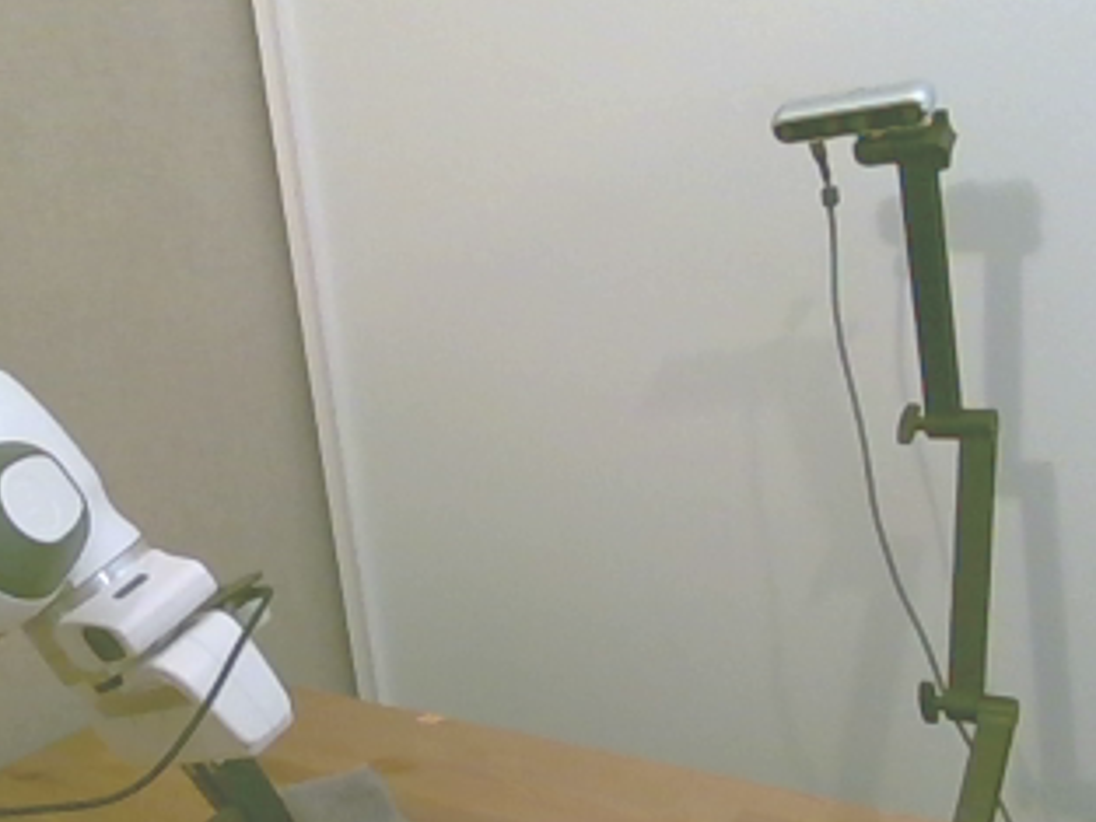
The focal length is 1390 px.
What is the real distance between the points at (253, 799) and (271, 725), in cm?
9.4
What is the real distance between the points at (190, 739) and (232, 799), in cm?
5.5
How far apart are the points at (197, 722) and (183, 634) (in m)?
0.055
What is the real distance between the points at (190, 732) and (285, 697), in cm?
7.0
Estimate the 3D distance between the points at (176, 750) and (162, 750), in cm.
2.0
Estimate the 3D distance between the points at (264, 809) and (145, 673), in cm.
12.6
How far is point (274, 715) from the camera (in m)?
0.737
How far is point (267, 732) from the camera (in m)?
0.736
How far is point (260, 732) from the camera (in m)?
0.732
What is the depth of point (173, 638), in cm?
73.8
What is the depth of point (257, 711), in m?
0.733
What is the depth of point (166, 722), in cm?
79.4
